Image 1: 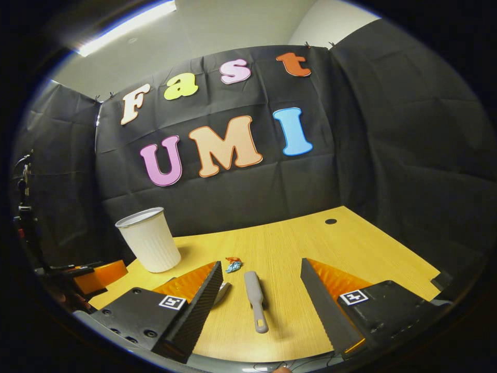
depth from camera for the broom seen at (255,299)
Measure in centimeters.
About 30 cm

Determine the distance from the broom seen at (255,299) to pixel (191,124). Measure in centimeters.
About 93 cm

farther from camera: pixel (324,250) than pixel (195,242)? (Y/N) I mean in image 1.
N

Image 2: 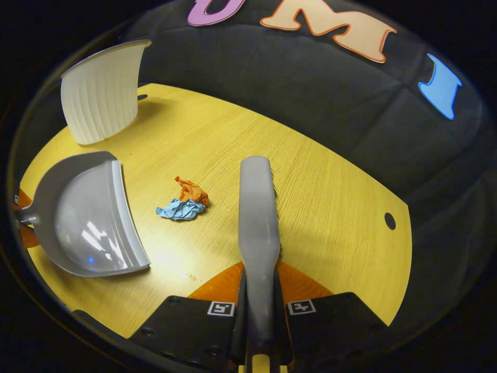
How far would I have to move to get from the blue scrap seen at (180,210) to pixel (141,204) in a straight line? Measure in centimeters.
About 7 cm

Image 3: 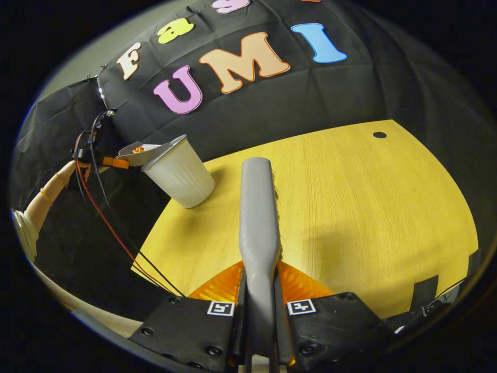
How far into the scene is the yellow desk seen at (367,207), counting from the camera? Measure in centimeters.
About 30 cm

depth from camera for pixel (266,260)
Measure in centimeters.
About 10 cm

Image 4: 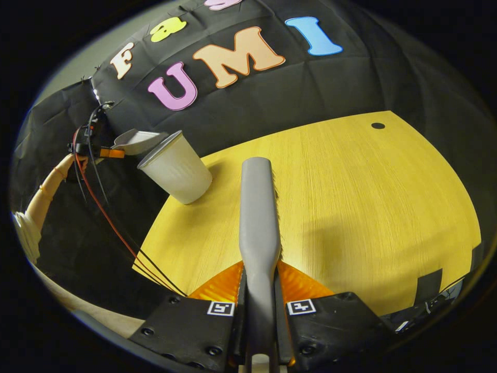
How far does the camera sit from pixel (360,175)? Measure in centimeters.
About 34 cm

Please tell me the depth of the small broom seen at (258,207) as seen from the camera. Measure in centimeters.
About 13 cm

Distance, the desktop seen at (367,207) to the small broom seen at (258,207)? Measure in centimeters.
About 28 cm

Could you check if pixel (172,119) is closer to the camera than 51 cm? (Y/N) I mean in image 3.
N

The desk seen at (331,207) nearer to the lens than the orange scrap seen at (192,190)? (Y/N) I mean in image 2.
N

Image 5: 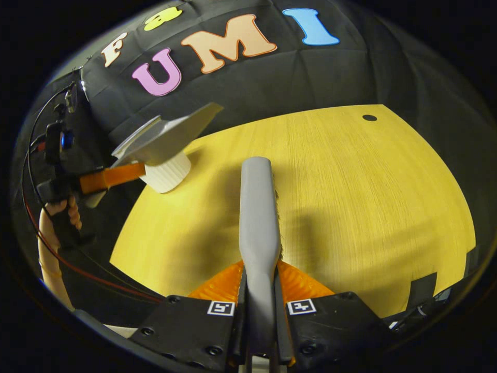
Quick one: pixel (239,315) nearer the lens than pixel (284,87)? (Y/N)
Y

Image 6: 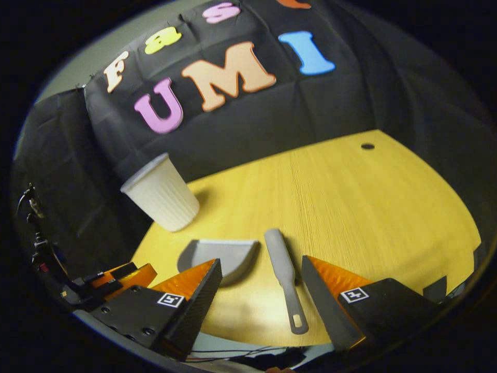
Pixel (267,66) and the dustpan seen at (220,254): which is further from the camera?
Pixel (267,66)

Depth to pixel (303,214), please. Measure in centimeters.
About 37 cm

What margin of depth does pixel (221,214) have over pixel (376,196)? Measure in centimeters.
About 18 cm

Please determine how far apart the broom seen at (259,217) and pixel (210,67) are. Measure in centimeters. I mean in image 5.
About 76 cm

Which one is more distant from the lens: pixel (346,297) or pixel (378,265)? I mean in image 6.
Pixel (378,265)

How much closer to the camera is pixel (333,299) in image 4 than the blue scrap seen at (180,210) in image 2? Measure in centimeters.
14 cm

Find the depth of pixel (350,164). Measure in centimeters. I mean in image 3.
About 42 cm

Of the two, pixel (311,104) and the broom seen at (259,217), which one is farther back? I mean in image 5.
Pixel (311,104)

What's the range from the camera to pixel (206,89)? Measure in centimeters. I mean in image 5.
About 62 cm

